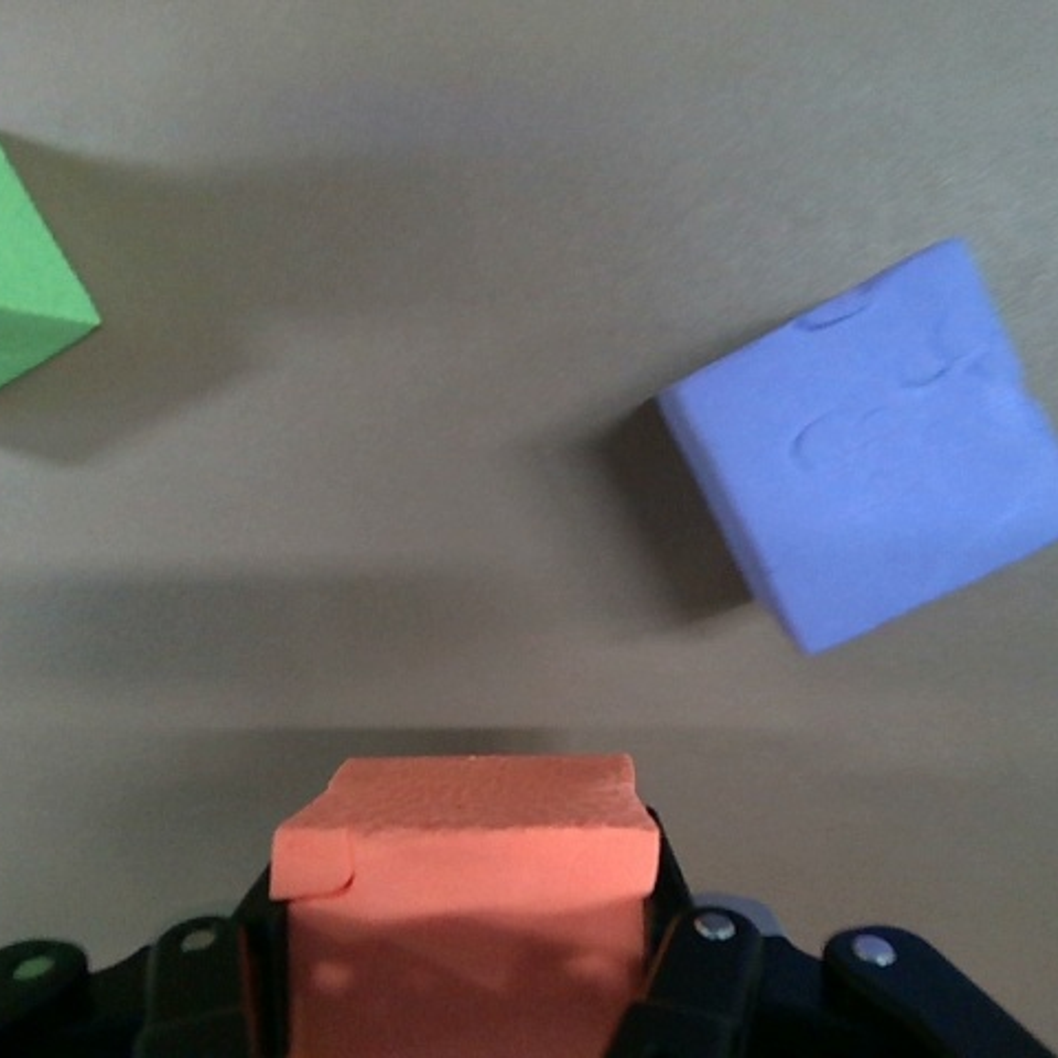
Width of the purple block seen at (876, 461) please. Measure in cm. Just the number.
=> 6.0
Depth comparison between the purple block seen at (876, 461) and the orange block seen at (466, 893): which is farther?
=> purple block
